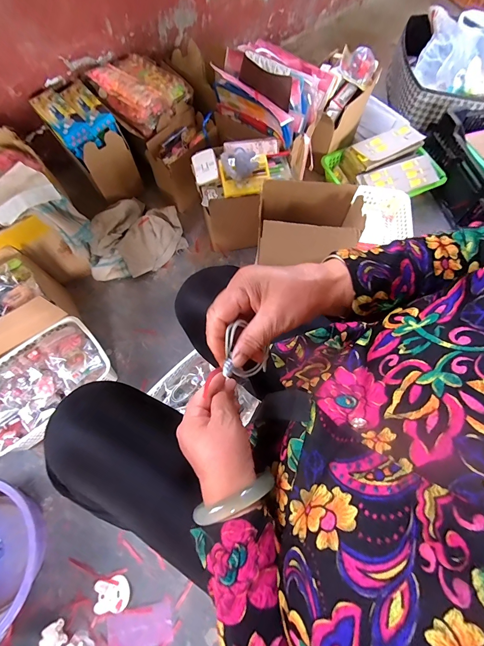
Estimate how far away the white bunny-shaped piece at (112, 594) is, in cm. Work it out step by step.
Edge pixels: (115, 574), (115, 614)
Physical size ≈ 8.0 cm
Size in pixels = 614 - 574 = 40 px
Focal length ≈ 320 px
Depth = focal length · physical size / size in pixels = 320 · 8.0 / 40 = 64.0 cm
